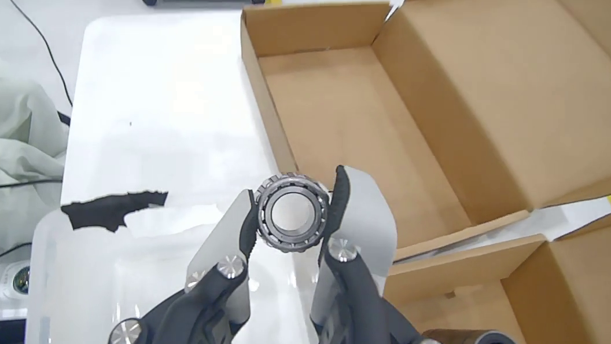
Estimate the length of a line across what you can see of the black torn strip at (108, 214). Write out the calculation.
Actual size ≈ 6.5 cm
Endpoints: (70, 222), (164, 203)
Size in the image = √((164 - 70)² + (222 - 203)²) = 96 px
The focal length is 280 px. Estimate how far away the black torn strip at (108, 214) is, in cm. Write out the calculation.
Depth = focal length · actual size / size in the image = 280 · 6.5 / 96 = 19.0 cm
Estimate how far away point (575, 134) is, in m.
0.267
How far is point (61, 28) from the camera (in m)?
1.131
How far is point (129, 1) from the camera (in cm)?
126.1
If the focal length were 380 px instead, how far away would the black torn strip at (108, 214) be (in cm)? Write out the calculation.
Depth = focal length · actual size / size in the image = 380 · 6.5 / 96 = 25.7 cm
